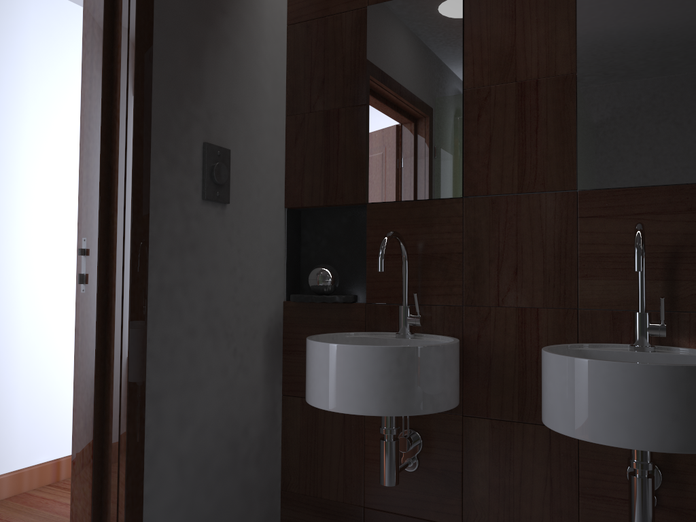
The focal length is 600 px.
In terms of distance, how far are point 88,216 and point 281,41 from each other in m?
0.94

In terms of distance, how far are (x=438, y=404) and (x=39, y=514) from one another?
6.75ft

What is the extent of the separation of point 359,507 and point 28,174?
2246 mm

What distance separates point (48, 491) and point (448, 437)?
2.16 metres

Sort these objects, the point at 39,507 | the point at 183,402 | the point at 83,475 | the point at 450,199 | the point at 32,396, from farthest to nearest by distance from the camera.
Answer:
the point at 32,396, the point at 39,507, the point at 450,199, the point at 183,402, the point at 83,475

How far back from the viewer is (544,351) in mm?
1371

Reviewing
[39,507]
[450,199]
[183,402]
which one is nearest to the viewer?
[183,402]

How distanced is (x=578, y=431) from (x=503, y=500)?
547mm

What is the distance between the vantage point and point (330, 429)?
195cm

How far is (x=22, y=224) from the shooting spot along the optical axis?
2900mm

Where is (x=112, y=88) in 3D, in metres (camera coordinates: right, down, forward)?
(-0.59, -0.44, 1.52)

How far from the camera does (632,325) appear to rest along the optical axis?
1.54 m

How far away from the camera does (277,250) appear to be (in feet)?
6.65

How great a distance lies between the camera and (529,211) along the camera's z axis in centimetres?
168

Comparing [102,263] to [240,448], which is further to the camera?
[240,448]

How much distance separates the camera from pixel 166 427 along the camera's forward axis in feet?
5.16

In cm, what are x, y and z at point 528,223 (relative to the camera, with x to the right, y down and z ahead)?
(50, -10, 168)

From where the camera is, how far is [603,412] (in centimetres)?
120

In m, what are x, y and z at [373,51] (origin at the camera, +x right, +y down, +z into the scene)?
(0.08, -0.67, 1.92)

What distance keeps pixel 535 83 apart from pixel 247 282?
103 cm

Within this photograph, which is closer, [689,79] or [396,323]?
[689,79]

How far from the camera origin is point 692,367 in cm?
114

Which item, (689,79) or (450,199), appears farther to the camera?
(450,199)
